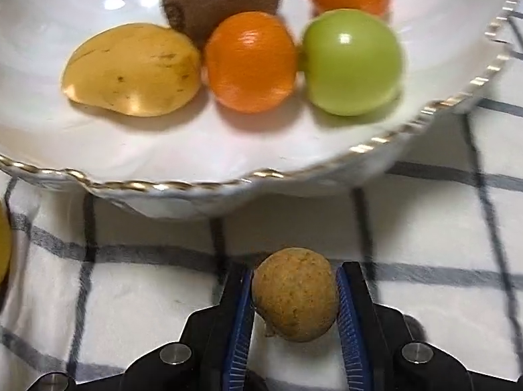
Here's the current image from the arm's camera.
Operator: If this photo were printed as a transparency, would the green fruit @ 352,55 appear on the left or right when viewed face-down?
Robot: left
Operator: A gripper starting at the camera moves straight at a fixed speed. Which of the green fruit @ 352,55 or the small tan round fruit @ 292,287 takes less time to reach?
Robot: the small tan round fruit
